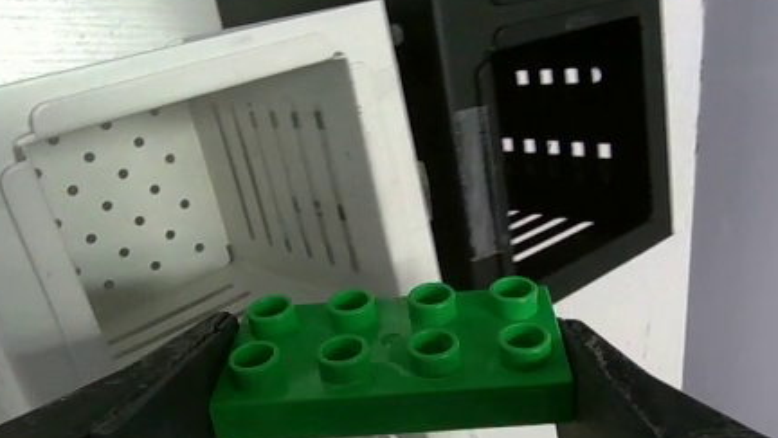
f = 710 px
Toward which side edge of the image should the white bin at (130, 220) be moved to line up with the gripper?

right

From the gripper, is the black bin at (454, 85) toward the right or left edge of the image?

right

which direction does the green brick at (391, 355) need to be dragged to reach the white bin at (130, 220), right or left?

left

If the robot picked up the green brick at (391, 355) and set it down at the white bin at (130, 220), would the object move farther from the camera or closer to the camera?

farther

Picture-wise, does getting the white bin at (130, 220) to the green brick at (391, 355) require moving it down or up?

down

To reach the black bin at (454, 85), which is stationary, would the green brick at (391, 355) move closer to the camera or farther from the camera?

farther

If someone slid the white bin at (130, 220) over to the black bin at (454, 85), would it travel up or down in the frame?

up

